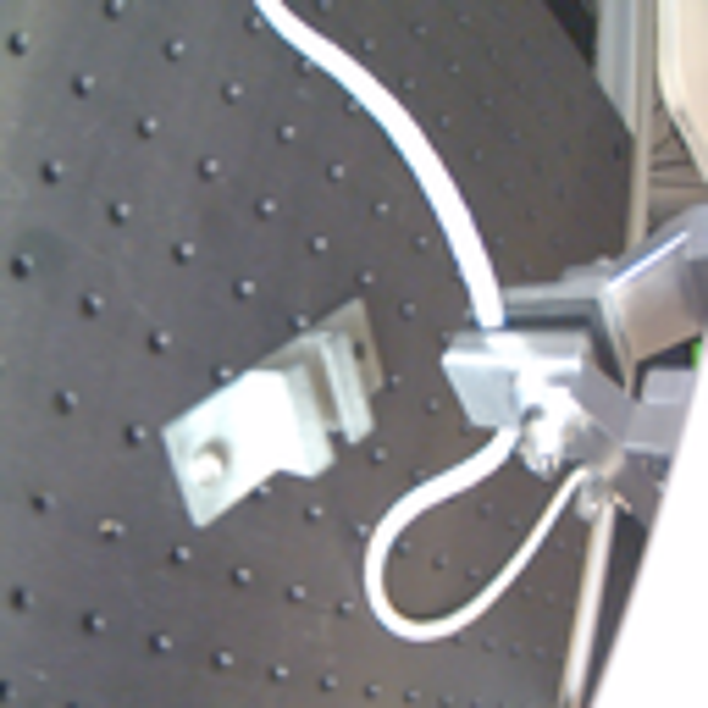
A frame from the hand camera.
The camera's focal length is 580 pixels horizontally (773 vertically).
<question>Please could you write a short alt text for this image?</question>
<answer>Close-up of metal hardware and a looping white line against a dark perforated board.</answer>
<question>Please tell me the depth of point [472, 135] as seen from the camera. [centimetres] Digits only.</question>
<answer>28.3</answer>
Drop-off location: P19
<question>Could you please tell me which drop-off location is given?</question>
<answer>The drop-off location is P19.</answer>
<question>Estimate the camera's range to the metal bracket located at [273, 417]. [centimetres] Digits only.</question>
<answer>19.8</answer>
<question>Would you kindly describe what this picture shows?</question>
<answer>A dark surface dotted with a grid of small holes holds a silvery metal bracket, while a white cord-like line passes through a metal fixture on the right and loops below it.</answer>
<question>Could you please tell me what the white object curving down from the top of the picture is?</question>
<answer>It looks like a white cable or flexible tube.</answer>
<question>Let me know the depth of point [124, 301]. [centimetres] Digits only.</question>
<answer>18.2</answer>
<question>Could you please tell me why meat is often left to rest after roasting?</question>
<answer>Resting lets the juices settle back through the meat, so less is lost when it is carved.</answer>
